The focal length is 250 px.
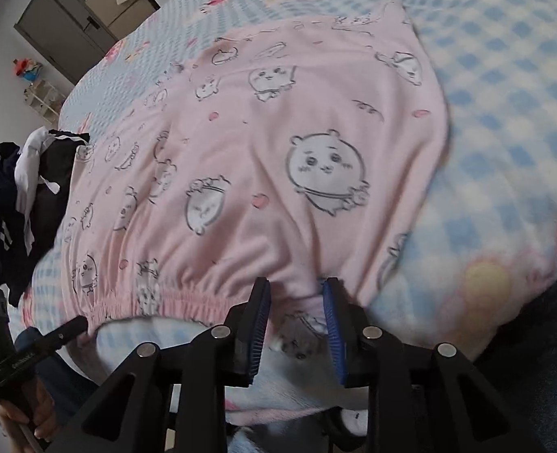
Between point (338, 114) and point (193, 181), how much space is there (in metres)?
0.105

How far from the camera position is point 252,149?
148mm

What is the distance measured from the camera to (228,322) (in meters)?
0.089

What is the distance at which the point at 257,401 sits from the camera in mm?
119

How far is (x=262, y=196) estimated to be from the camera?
0.132 metres

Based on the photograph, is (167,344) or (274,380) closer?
(274,380)

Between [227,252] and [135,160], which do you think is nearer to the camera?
[227,252]

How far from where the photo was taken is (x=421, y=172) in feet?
0.332

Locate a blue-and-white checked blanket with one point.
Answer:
(540, 118)

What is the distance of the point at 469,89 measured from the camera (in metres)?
0.098

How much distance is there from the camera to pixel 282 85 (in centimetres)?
15.4

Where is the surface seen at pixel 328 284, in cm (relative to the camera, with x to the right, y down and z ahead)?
(2.1, 2.5, 10.4)

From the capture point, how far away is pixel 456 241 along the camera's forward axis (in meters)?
0.088

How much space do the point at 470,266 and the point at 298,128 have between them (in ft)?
0.372

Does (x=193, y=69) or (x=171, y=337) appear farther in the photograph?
(x=193, y=69)

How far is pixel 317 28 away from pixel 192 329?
0.973ft

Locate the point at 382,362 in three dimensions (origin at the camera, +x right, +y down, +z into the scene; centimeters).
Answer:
(3.0, 4.0, 6.1)

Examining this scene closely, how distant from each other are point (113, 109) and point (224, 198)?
1.643 feet
